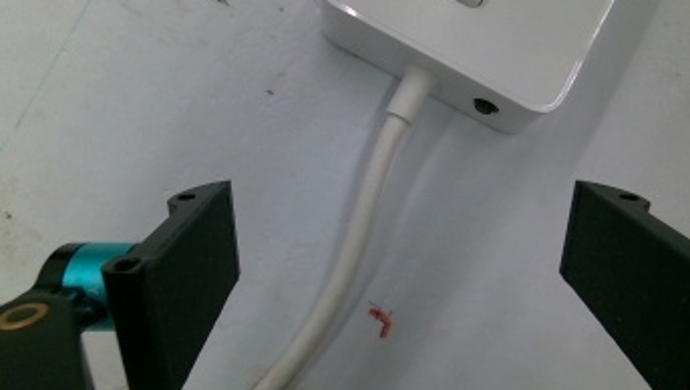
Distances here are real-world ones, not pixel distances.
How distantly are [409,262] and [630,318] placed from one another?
8.4 cm

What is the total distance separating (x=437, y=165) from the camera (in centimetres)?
16.1

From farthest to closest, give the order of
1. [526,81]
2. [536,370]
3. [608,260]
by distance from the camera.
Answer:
[536,370] → [526,81] → [608,260]

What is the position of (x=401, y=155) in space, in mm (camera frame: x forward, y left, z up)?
(162, -21, 15)

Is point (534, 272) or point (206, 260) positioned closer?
point (206, 260)

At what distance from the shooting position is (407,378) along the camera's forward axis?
0.514 ft

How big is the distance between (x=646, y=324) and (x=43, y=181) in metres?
0.190

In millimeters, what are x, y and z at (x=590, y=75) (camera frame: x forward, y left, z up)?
(162, -93, 46)

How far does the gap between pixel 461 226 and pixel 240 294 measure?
0.278 ft

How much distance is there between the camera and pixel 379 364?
0.515ft

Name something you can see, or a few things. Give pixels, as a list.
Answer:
- white cord [349,260]

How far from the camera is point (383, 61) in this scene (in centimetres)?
15.5

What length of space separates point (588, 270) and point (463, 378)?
7.9cm

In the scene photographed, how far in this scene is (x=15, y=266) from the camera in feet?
0.532

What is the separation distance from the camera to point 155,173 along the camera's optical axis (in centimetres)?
16.3

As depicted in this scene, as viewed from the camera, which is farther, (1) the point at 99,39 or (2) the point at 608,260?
(1) the point at 99,39

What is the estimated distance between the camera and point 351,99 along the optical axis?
163 millimetres

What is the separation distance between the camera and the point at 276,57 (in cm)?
16.5
